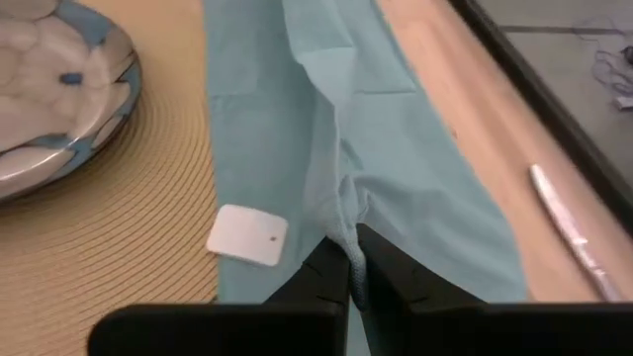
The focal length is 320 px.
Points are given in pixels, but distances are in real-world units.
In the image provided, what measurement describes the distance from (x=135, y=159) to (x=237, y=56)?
14.5cm

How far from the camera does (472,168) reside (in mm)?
299

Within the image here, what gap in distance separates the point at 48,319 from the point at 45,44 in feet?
0.73

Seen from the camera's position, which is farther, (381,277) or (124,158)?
(124,158)

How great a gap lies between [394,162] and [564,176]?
0.19 meters

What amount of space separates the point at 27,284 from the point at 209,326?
21.6 cm

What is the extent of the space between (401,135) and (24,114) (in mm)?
294

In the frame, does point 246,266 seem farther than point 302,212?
No

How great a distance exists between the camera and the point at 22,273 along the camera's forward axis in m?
0.18

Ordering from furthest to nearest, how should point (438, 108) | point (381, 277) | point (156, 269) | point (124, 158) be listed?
point (438, 108) > point (124, 158) > point (156, 269) > point (381, 277)

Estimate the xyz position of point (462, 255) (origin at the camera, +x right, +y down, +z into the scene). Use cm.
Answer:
(10.9, 5.7, 23.9)

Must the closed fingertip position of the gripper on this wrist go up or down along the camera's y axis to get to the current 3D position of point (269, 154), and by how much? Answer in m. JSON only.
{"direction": "up", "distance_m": 0.039}

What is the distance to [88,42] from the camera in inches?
10.40

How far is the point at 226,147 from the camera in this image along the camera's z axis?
25.6cm

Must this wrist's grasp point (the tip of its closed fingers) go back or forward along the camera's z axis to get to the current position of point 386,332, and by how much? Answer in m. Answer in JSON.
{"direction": "back", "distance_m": 0.040}

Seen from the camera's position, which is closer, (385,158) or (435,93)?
(385,158)

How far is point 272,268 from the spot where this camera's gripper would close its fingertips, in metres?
0.12

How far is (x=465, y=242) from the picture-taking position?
24.5cm

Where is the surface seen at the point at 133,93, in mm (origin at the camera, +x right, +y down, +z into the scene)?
(-138, -64, 237)

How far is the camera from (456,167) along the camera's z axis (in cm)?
28.8

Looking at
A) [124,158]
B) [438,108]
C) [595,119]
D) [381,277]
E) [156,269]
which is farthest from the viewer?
[595,119]

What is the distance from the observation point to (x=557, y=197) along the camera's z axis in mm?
302

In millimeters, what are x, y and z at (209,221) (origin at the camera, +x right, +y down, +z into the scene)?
(-75, 29, 222)

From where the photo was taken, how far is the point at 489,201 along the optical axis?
0.27m

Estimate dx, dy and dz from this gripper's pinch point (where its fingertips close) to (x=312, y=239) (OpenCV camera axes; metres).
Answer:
(-0.015, 0.025, 0.121)

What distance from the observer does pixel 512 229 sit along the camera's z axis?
275 mm

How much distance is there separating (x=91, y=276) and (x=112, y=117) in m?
0.11
